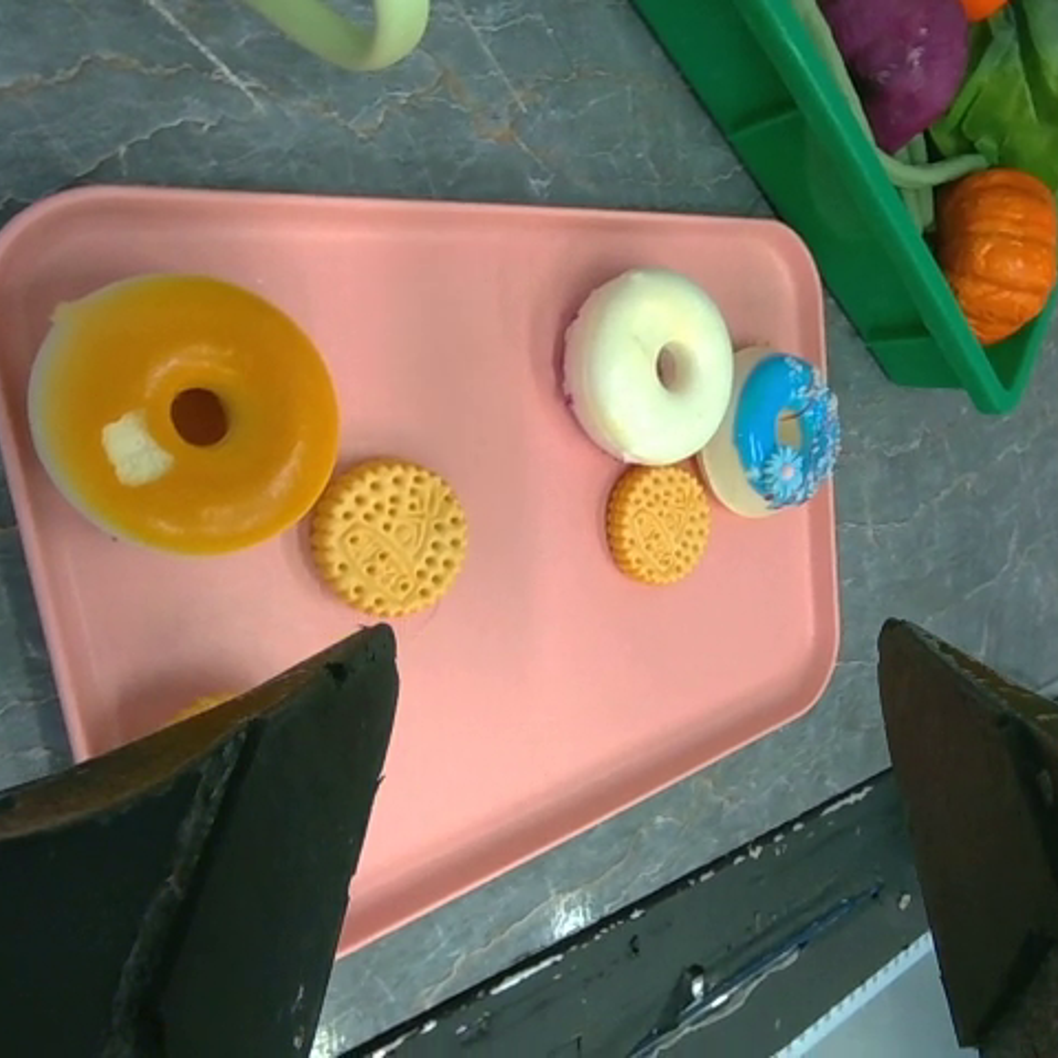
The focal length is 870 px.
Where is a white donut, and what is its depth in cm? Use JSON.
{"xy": [649, 353], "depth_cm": 29.4}
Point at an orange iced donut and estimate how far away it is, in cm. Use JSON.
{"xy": [184, 408], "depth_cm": 20.5}
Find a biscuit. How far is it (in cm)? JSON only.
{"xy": [391, 523], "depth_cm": 25.7}
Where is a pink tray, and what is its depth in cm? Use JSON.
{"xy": [571, 688], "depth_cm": 32.3}
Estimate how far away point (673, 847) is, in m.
0.372
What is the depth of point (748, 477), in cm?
33.8
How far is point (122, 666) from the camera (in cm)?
22.3
